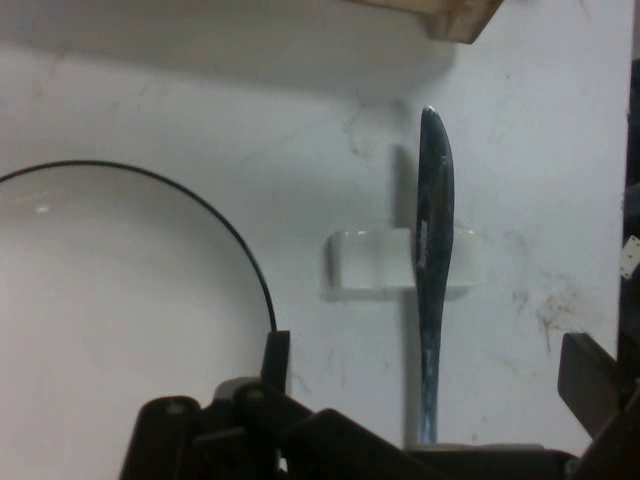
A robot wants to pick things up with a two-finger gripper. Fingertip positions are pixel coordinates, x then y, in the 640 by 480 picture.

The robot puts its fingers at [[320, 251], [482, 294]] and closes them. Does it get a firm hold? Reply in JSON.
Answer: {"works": true}

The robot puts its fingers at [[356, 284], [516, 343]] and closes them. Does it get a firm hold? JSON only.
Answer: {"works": false, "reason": "finger_hits_object"}

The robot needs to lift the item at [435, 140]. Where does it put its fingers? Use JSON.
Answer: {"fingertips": [[324, 234], [485, 280]]}

